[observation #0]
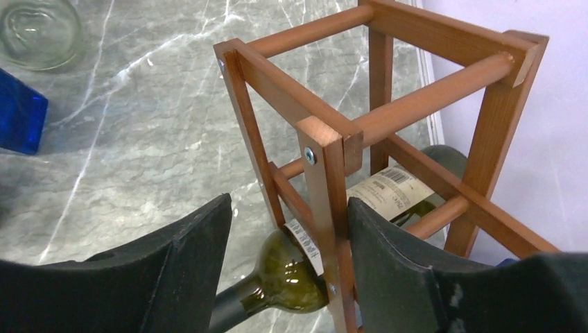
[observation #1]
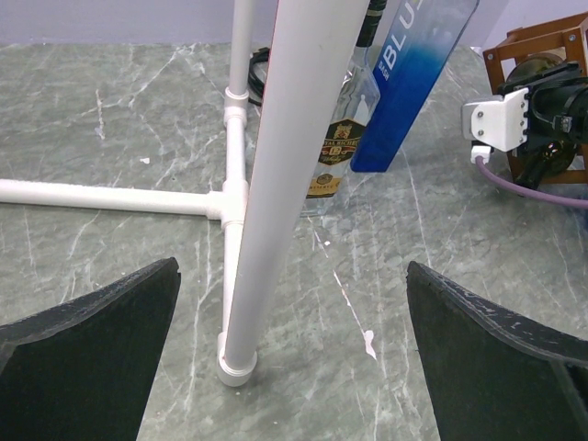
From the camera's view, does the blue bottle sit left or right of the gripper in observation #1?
right

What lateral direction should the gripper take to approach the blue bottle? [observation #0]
left

